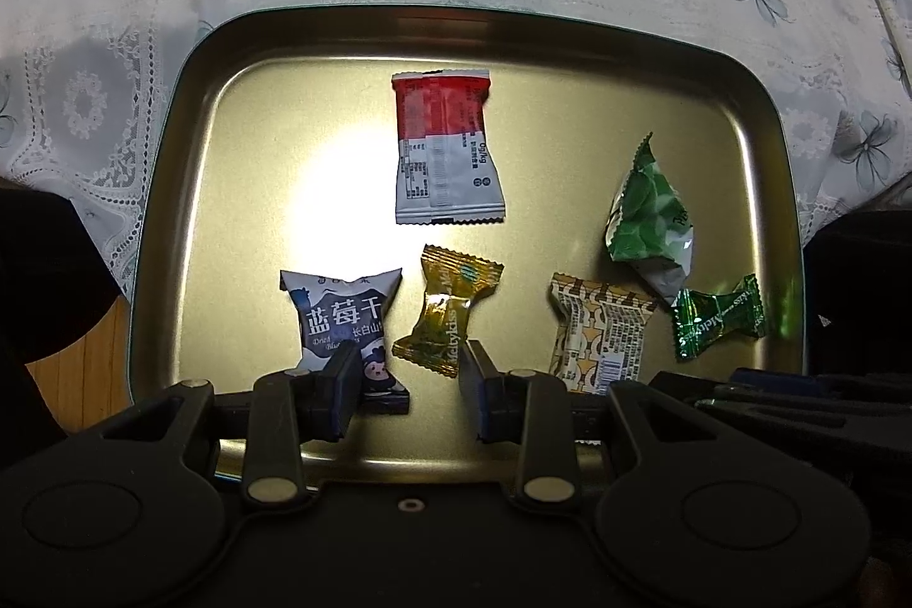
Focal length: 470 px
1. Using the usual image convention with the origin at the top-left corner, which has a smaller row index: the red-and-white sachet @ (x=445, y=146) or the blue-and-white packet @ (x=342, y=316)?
the red-and-white sachet
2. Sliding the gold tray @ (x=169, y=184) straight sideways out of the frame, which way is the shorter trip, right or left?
left
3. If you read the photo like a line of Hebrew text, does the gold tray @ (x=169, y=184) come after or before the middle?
after
